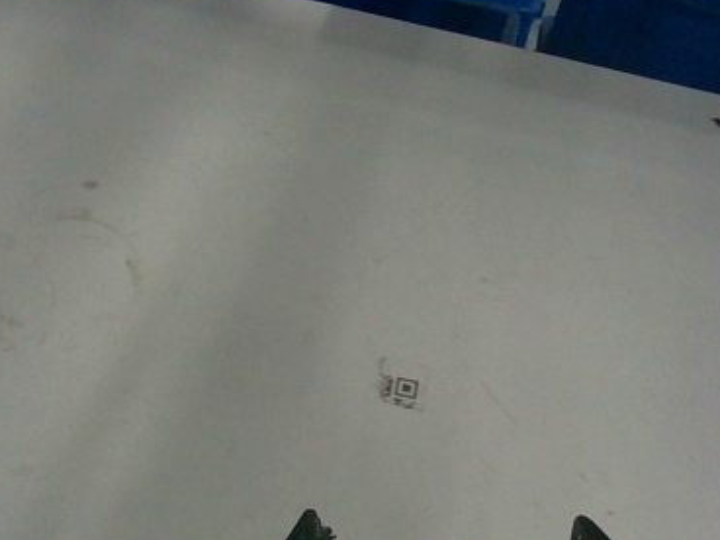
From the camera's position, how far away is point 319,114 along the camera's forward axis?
1.216 ft

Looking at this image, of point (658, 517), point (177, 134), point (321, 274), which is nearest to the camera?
point (658, 517)

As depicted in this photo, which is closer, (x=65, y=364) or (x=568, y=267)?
(x=65, y=364)

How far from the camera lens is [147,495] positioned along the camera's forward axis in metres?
0.239

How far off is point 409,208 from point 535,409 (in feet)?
0.346

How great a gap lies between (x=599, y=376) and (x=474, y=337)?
49mm

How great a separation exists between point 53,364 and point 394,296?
12.5 cm

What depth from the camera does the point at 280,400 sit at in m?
0.267

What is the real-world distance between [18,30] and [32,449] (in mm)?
234

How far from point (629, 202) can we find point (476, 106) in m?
0.087

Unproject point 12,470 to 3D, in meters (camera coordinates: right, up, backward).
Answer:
(-0.109, -0.063, -0.241)

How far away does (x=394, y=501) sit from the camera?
246mm

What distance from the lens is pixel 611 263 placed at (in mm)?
326

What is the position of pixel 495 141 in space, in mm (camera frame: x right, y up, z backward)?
(63, 59, -370)

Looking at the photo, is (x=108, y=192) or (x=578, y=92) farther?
(x=578, y=92)

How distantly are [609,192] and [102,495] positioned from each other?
0.815 feet

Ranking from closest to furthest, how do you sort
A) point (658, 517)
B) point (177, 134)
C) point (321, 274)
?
point (658, 517), point (321, 274), point (177, 134)

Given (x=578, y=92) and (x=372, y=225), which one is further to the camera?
(x=578, y=92)

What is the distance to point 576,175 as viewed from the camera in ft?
1.184

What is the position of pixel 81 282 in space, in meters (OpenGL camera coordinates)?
(-0.104, -0.005, -0.293)

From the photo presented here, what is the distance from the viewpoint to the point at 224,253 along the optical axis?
0.309m

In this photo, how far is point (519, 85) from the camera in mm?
402

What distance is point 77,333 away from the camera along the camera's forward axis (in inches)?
10.92
